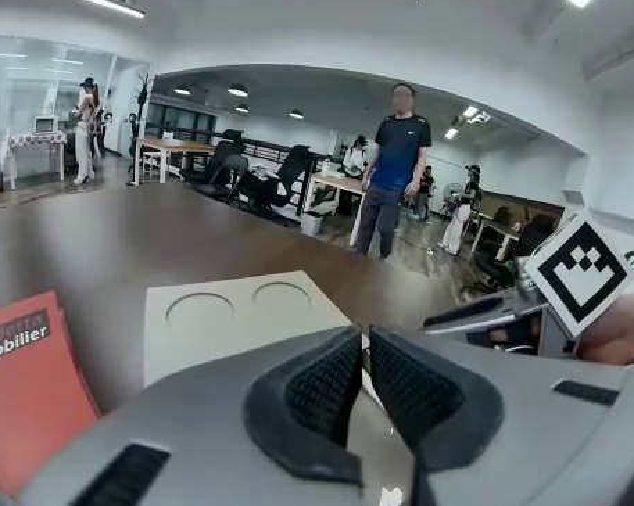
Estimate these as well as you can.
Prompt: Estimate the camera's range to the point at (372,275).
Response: 0.511 m, roughly.

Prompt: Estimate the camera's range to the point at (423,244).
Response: 3.225 m, roughly.

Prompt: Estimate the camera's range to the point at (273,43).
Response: 2.081 m, roughly.

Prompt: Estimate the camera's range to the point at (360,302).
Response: 0.404 m, roughly.

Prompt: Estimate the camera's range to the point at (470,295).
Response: 1.888 m, roughly.

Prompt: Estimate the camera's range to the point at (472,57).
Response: 1.273 m, roughly.

